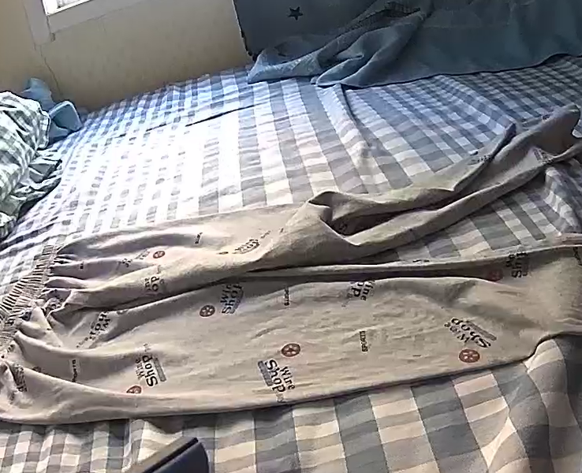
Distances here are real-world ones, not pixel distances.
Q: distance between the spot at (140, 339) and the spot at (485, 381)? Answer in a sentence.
The Euclidean distance from the spot at (140, 339) to the spot at (485, 381) measures 33.7 centimeters.

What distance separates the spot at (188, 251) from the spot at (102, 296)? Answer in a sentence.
Measured in 3D, the distance from the spot at (188, 251) to the spot at (102, 296) is 12.3 centimeters.

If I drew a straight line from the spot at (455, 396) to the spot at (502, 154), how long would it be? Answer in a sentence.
The Euclidean distance from the spot at (455, 396) to the spot at (502, 154) measures 39.3 centimeters.

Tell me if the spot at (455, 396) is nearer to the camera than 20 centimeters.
Nope.

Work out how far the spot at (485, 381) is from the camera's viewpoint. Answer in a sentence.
The distance between the camera and the spot at (485, 381) comes out to 42.6 centimeters.

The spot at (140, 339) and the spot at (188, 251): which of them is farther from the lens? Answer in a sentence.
Comparing how far the spot at (140, 339) and the spot at (188, 251) are from the camera, the farther is the spot at (188, 251).

